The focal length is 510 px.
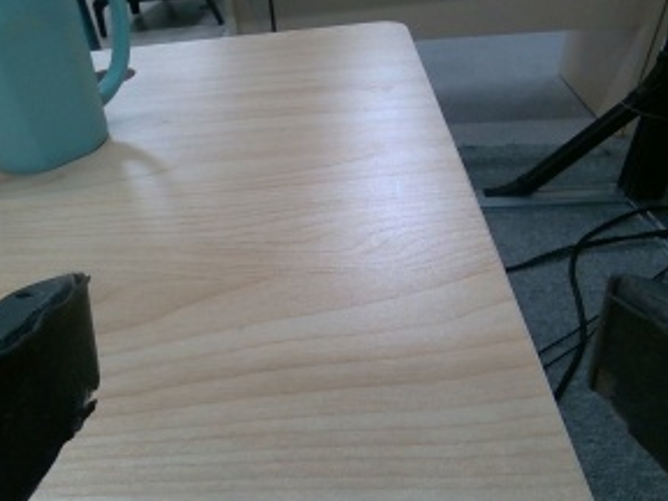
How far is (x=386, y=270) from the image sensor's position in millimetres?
195

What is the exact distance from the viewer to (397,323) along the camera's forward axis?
173mm

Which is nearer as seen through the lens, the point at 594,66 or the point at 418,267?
the point at 418,267

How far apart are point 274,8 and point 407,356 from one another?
1446 mm

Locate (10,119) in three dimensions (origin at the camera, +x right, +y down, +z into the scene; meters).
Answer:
(-0.172, -0.070, 0.257)

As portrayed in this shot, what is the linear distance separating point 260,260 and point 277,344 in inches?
1.81

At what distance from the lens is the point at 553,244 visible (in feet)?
3.92

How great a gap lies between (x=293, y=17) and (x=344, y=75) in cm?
119.1

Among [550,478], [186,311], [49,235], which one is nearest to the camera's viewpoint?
[550,478]

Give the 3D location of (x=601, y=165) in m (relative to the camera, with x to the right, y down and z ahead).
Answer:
(0.733, -0.232, 1.434)

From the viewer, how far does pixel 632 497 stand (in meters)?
0.75

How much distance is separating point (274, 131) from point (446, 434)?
21.1cm

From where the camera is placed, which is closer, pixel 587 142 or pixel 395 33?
pixel 395 33

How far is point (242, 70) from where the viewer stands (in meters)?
0.39

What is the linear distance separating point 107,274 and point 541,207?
4.171 ft

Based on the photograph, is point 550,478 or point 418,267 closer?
point 550,478

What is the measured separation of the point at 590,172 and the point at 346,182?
4.467ft

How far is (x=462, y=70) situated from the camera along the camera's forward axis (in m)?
2.11

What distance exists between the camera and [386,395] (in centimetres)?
15.1

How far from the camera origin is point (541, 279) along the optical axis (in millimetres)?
1107

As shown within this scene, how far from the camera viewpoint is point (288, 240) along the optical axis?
21.4 centimetres

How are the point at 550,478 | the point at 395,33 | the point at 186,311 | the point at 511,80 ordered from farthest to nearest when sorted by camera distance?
the point at 511,80 > the point at 395,33 > the point at 186,311 > the point at 550,478

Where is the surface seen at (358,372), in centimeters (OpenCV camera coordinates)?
(0.7, 3.8, 15.8)
